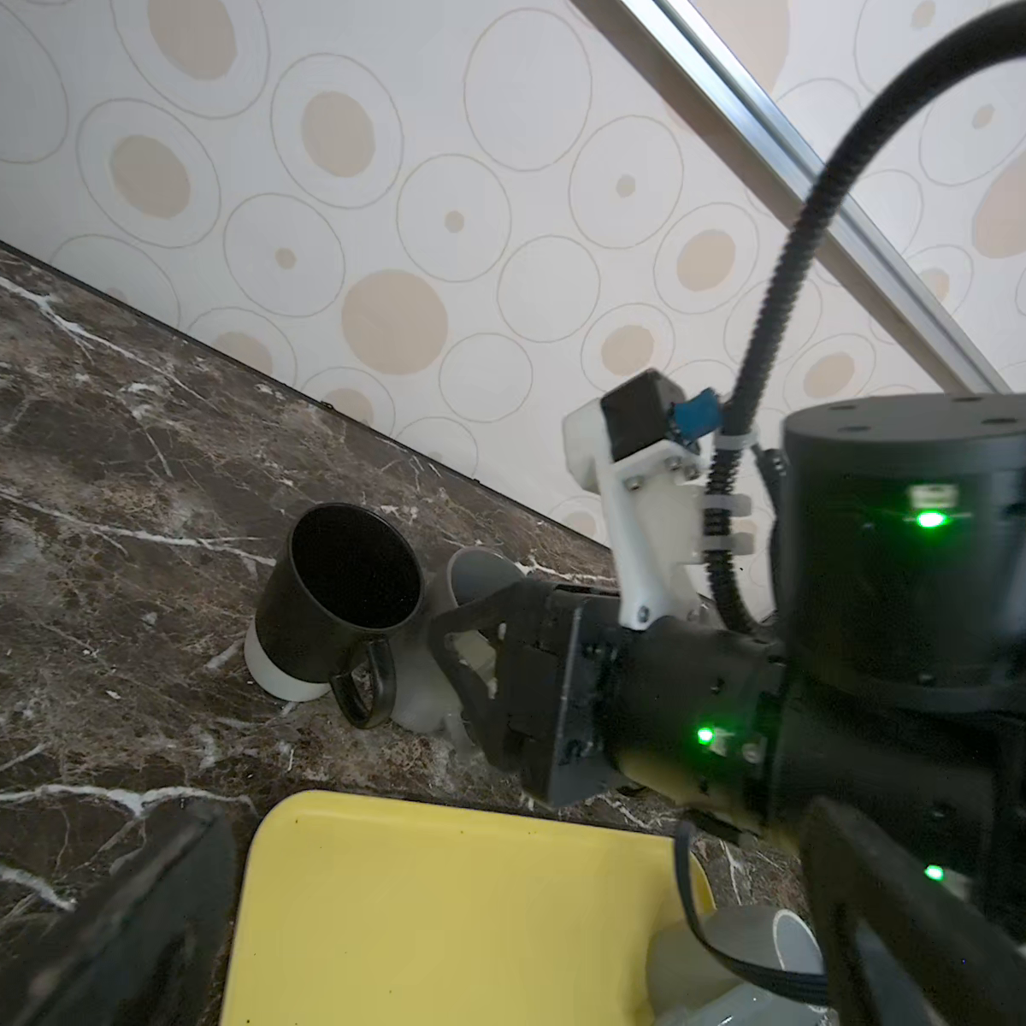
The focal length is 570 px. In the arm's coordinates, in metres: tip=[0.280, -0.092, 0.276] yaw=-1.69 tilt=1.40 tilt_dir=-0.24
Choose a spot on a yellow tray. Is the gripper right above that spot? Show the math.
Yellow tray: at (415, 913)
Where the gripper would land: below the picture
Error right in the picture: about 0.123 m
Error up in the picture: about 0.087 m
Picture right, in the arm's axes = (cos(yaw), sin(yaw)) = (cos(-1.69), sin(-1.69)) = (-0.119, -0.993)
Picture up, in the arm's axes = (-sin(yaw), cos(yaw)) = (0.993, -0.119)
Move = error right * picture right + error up * picture up = 0.123 * (-0.119, -0.993) + 0.087 * (0.993, -0.119) = (0.072, -0.132) m
Target = tip + move = (0.280, -0.092) + (0.072, -0.132) = (0.352, -0.224) m
Distance to move = sqrt(0.072^2 + (-0.132)^2) = 0.150 m
Lined up (within 0.02 m)? 0.150 >= 0.02, so no
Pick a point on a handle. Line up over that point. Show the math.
Handle: at (368, 717)
Where the gripper would land: below the picture
Error right in the picture: about 0.048 m
Error up in the picture: about 0.151 m
Picture right, in the arm's axes = (cos(yaw), sin(yaw)) = (cos(-1.69), sin(-1.69)) = (-0.119, -0.993)
Picture up, in the arm's axes = (-sin(yaw), cos(yaw)) = (0.993, -0.119)
Move = error right * picture right + error up * picture up = 0.048 * (-0.119, -0.993) + 0.151 * (0.993, -0.119) = (0.144, -0.066) m
Target = tip + move = (0.280, -0.092) + (0.144, -0.066) = (0.424, -0.158) m
Distance to move = sqrt(0.144^2 + (-0.066)^2) = 0.158 m
Lined up already (within 0.02 m)? 0.158 >= 0.02, so no
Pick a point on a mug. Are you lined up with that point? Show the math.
Mug: at (346, 579)
Where the gripper would land: below the picture
Error right in the picture: about 0.016 m
Error up in the picture: about 0.247 m
Picture right, in the arm's axes = (cos(yaw), sin(yaw)) = (cos(-1.69), sin(-1.69)) = (-0.119, -0.993)
Picture up, in the arm's axes = (-sin(yaw), cos(yaw)) = (0.993, -0.119)
Move = error right * picture right + error up * picture up = 0.016 * (-0.119, -0.993) + 0.247 * (0.993, -0.119) = (0.243, -0.045) m
Target = tip + move = (0.280, -0.092) + (0.243, -0.045) = (0.523, -0.137) m
Distance to move = sqrt(0.243^2 + (-0.045)^2) = 0.247 m
Lined up (within 0.02 m)? 0.247 >= 0.02, so no
